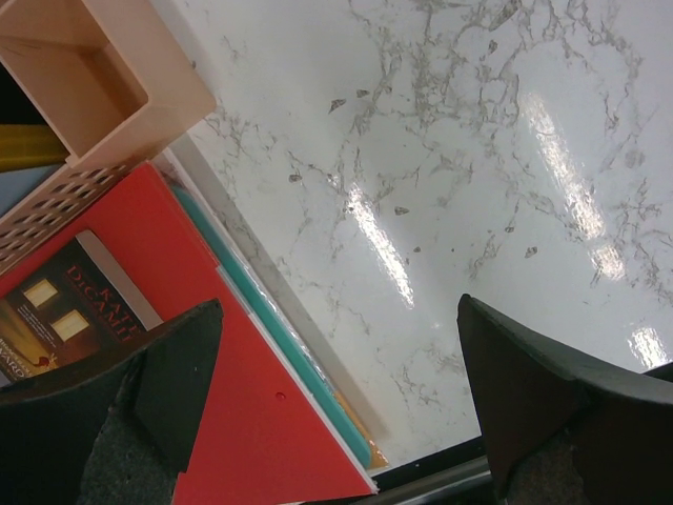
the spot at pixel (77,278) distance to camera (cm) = 31.8
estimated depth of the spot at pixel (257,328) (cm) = 30.8
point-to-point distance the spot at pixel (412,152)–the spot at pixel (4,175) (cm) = 25.0
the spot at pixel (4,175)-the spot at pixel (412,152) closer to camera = spot at pixel (4,175)
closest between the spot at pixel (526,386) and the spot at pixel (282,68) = spot at pixel (526,386)
